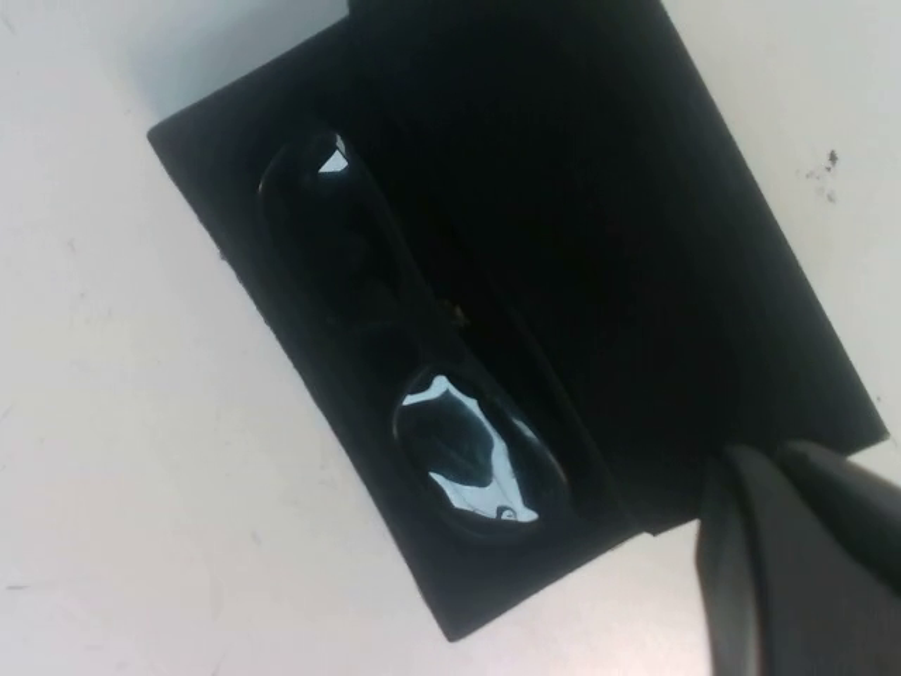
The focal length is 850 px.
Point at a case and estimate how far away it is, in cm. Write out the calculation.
Position in the image: (634, 211)
Edges: (306, 385), (740, 154)
Size in the image = √((740 - 306)² + (385 - 154)²) = 492 px
Actual size ≈ 13.7 cm
Depth = focal length · actual size / size in the image = 850 · 13.7 / 492 = 23.7 cm
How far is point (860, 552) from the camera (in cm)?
8.0
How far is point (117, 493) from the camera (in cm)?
27.6
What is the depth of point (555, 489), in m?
0.247
